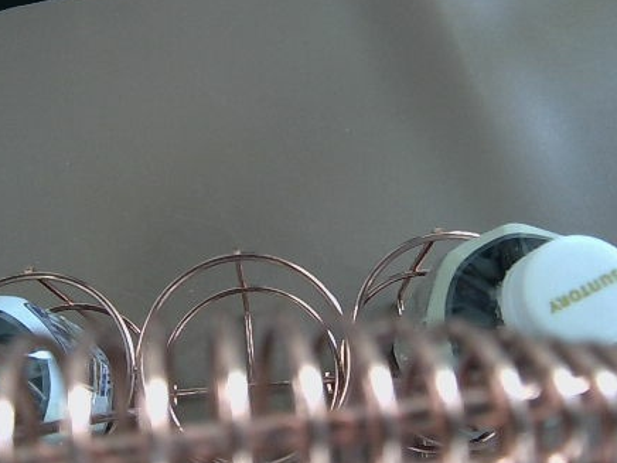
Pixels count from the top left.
- please estimate depth for the spot at (382, 249)
[cm] Roughly is fine. Reply in plain English.
- The estimated depth of the spot at (382, 249) from the camera is 40 cm.
- If I'm looking through this camera, how far away is the spot at (416, 142)? [cm] Roughly is fine. Reply in plain English.
- The spot at (416, 142) lies at roughly 42 cm from the camera.
- I need the actual distance from the spot at (221, 223) to the spot at (435, 87), not the on-screen one. [cm] Roughly is fine. Reply in plain English.
- Between the spot at (221, 223) and the spot at (435, 87), the distance is 17 cm.
- How far apart, point to point, are the spot at (590, 316) and the spot at (275, 330)? [cm] Roughly is fine. Reply in plain English.
- The spot at (590, 316) and the spot at (275, 330) sit about 23 cm from each other.
- Work out how far the spot at (29, 60) is from the camera's viewpoint. [cm] Roughly is fine. Reply in plain English.
- From the lens, the spot at (29, 60) is about 43 cm away.
